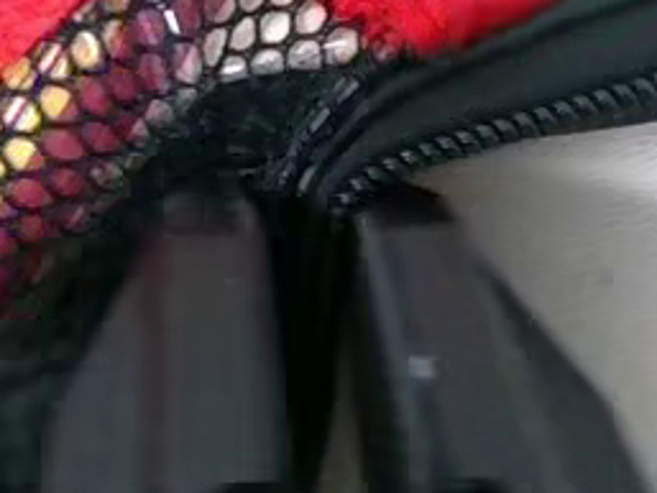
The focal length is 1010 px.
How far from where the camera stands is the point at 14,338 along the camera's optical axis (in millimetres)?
86

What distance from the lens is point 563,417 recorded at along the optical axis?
7.0 centimetres

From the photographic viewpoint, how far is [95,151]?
3.43 inches

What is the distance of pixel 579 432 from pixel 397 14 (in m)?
0.036

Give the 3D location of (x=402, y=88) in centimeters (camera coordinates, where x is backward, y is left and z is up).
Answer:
(-8.5, -0.6, 1.3)

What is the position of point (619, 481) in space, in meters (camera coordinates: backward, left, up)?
(-0.069, -0.018, -0.015)

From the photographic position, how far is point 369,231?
80 mm

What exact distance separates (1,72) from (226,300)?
0.104 feet

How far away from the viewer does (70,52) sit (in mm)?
86

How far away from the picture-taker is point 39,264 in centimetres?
8.7

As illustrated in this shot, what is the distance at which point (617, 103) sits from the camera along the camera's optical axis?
85 mm

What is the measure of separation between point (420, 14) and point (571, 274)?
0.031 meters

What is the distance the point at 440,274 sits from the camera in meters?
0.076

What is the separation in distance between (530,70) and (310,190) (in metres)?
0.021

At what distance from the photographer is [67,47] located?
8.6 centimetres

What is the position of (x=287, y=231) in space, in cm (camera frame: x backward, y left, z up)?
(-8.7, 0.4, 0.1)
